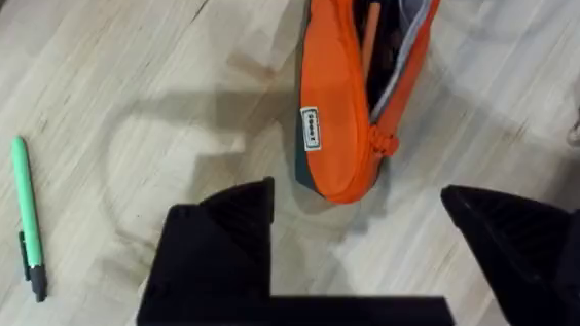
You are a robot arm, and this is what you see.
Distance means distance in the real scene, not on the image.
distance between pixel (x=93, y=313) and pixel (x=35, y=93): 8.0 in
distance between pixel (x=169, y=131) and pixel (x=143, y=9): 4.4 in
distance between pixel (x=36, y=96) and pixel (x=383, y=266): 14.3 in
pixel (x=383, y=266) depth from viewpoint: 15.1 in
